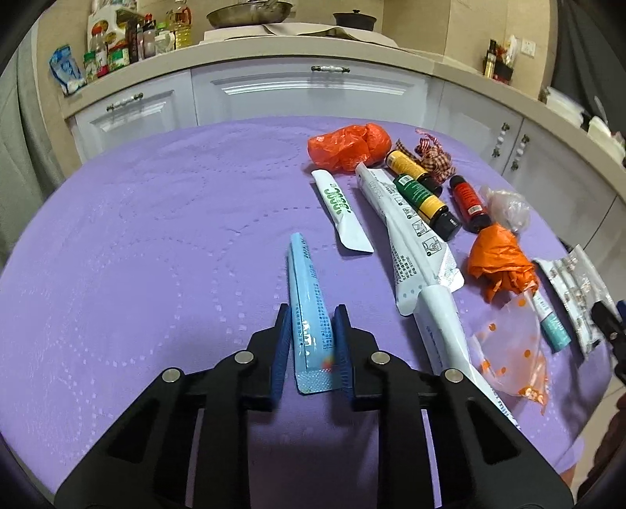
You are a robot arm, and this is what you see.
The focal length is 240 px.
lens-to-point <321, 357> distance: 11 cm
deeper of point <160, 144> and point <281, 349>: point <160, 144>
depth order point <218, 68> vs point <261, 244> - farther: point <218, 68>
point <502, 183> depth (from camera): 28 cm
depth at point <416, 325>: 13 cm
est. distance point <261, 244> to point <502, 183>: 36 cm
